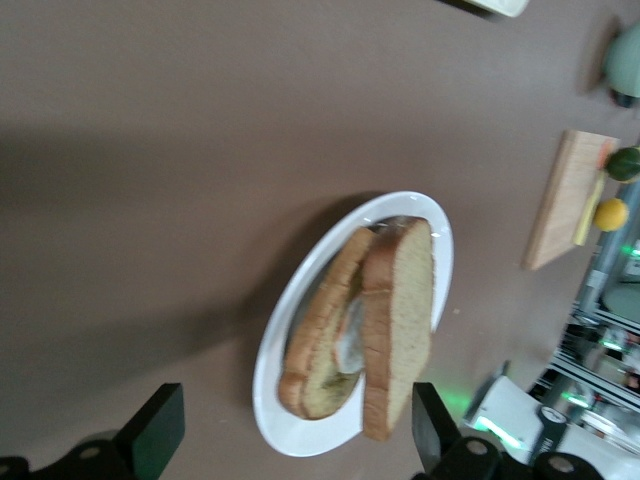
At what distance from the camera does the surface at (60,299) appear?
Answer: Depth: 16.6 centimeters.
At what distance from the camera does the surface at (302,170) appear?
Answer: Depth: 24.0 centimeters.
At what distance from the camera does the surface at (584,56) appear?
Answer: Depth: 52.1 centimeters.
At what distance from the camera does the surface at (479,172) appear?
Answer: Depth: 41.4 centimeters.
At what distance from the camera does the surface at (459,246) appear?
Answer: Depth: 43.8 centimeters.
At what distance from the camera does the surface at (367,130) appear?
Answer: Depth: 27.0 centimeters.
